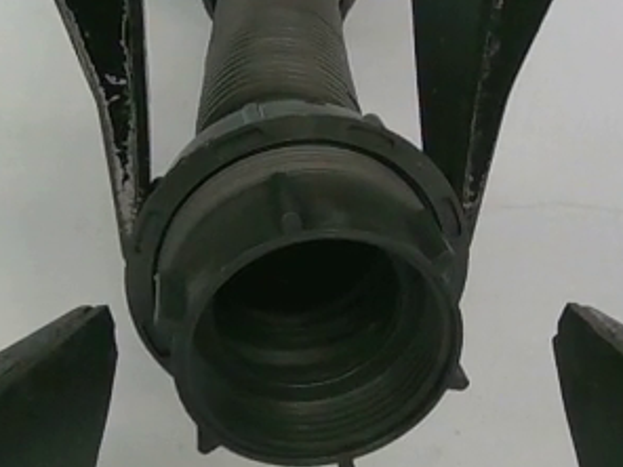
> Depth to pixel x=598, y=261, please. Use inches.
about 19.3 in
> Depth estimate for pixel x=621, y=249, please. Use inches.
about 19.8 in
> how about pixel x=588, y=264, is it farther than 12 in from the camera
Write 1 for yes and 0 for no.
1
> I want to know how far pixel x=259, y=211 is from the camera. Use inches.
about 5.3 in
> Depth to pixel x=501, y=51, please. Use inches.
about 6.1 in
